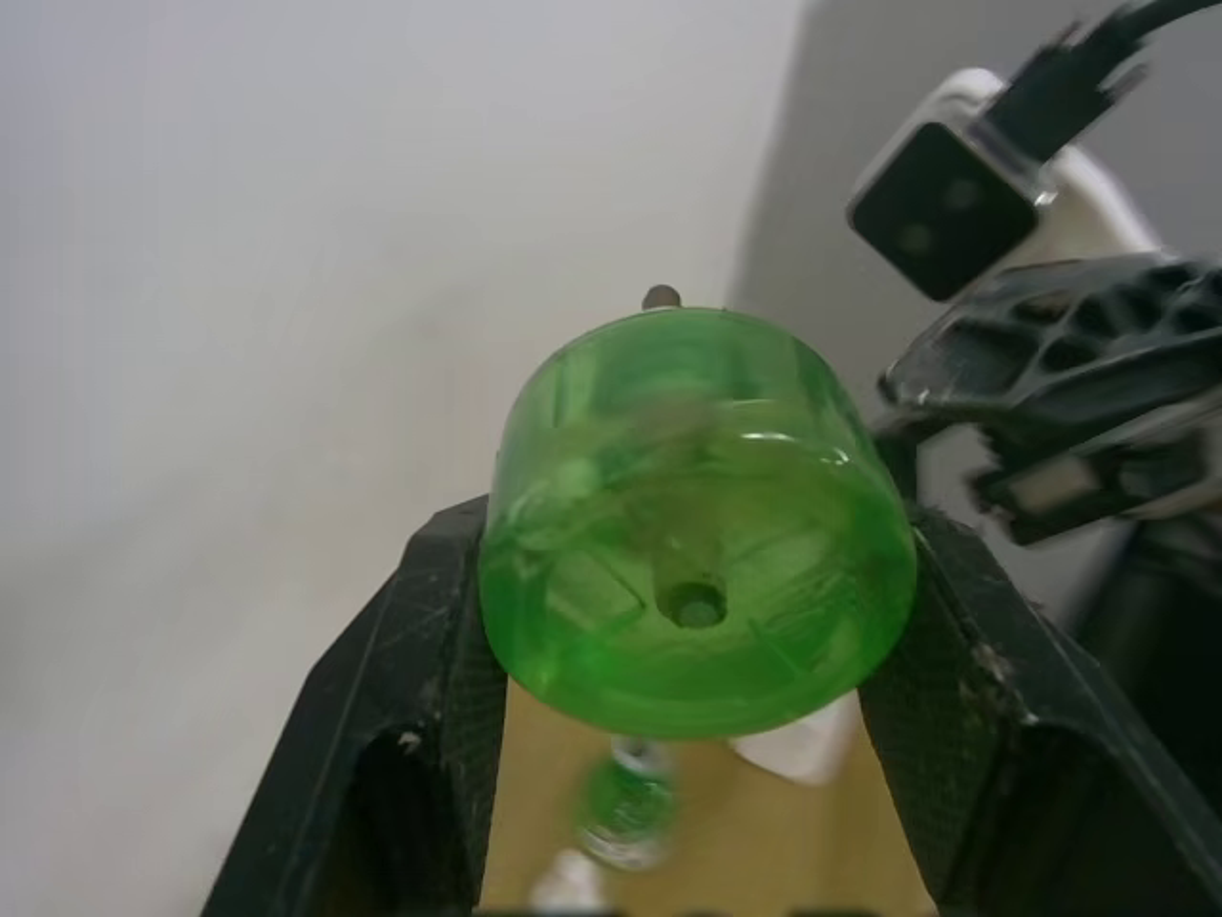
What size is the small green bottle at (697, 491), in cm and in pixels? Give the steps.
True size ~ 4.4 cm
Opposite edges: (697, 310), (697, 736)
Apparent size = 736 - 310 = 426 px
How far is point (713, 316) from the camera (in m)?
0.079
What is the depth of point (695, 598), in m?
0.070
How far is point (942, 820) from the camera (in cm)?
6.6
